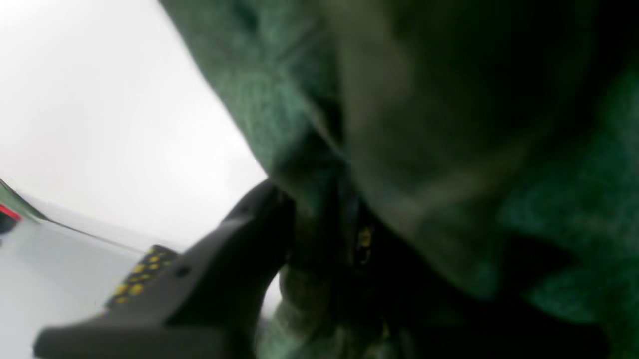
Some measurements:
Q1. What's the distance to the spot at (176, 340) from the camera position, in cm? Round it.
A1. ~4 cm.

